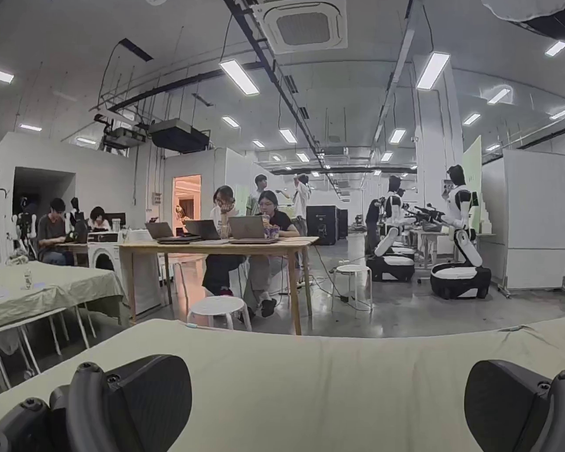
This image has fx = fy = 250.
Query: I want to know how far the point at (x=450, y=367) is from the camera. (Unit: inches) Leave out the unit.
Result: 20.3
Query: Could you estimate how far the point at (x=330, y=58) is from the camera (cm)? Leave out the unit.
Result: 540.1
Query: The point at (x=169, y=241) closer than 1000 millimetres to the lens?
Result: No
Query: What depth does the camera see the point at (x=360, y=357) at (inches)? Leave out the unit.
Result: 26.3
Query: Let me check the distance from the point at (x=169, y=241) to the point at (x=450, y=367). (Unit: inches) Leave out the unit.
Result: 77.8
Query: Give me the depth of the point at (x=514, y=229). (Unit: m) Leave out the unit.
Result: 2.029
